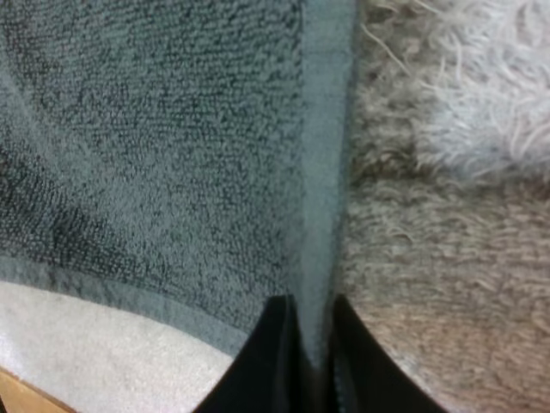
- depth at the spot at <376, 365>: 72 mm
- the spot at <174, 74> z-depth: 130 mm
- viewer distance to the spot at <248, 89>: 119 mm
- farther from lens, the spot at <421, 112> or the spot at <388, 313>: the spot at <388, 313>
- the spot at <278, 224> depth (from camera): 129 mm
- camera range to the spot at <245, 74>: 118 mm
